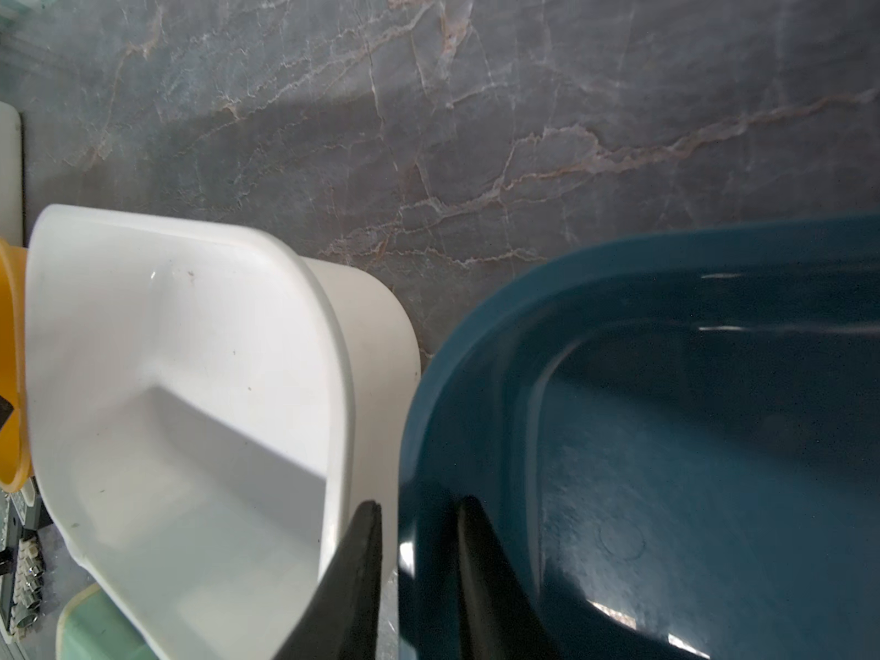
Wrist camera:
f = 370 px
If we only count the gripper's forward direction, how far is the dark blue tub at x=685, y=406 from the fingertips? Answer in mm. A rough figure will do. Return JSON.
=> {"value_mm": 23}
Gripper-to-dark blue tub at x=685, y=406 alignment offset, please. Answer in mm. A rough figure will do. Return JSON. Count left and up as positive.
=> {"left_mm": -78, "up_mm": 19}
